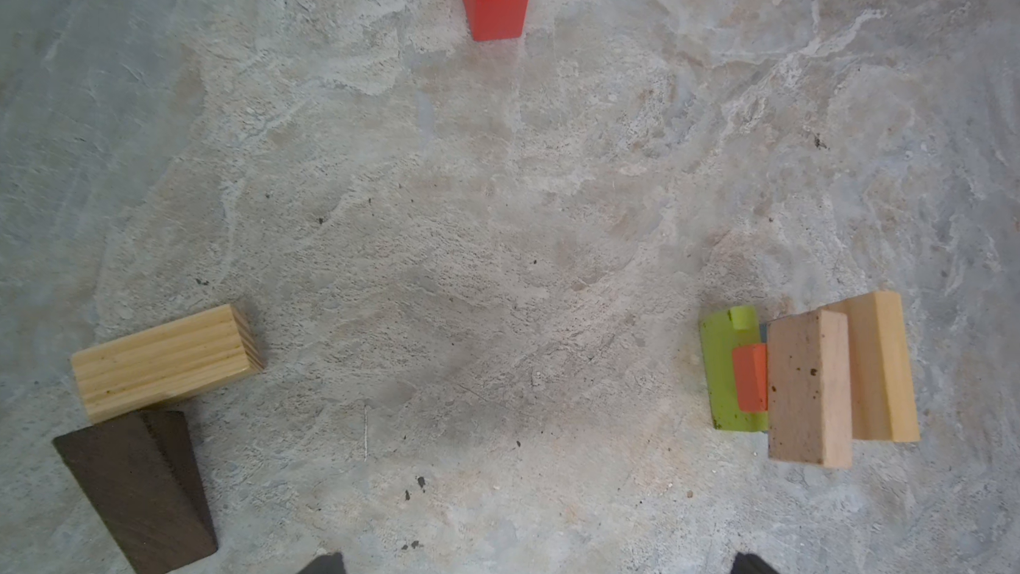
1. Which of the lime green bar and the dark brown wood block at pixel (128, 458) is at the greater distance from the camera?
the lime green bar
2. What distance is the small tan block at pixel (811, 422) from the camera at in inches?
7 inches
